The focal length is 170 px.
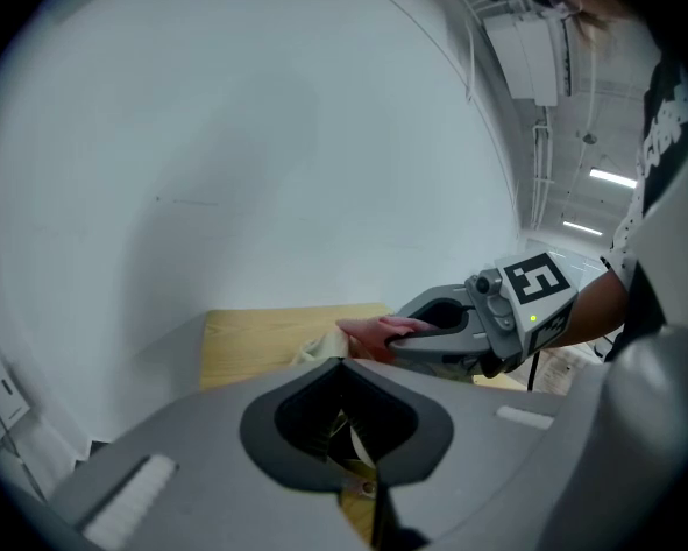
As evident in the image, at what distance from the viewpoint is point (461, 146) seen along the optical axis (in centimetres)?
76.1

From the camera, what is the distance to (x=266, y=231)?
0.391m

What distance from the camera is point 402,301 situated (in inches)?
32.20

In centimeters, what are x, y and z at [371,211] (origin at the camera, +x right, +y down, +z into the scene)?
(9.2, -20.9, 54.9)

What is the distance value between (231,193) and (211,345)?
0.313 m

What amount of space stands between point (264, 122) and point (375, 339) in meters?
0.481

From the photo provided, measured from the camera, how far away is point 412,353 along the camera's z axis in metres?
0.164

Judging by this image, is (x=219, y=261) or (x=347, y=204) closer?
(x=219, y=261)

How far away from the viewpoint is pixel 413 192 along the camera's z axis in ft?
2.079

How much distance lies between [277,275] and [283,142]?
0.332 metres

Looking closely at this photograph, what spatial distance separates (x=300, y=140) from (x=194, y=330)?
1.798 feet

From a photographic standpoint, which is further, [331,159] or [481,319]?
[331,159]

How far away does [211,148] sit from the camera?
261 mm

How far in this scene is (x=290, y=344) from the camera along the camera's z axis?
0.341 meters

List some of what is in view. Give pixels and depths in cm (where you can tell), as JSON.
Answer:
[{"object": "cloth", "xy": [367, 331], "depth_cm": 18.1}, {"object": "umbrella fabric", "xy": [323, 348]}]

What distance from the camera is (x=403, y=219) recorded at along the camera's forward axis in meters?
0.644

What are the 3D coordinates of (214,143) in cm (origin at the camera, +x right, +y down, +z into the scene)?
(-26.9, -27.5, 26.1)

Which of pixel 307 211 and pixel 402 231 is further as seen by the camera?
pixel 402 231
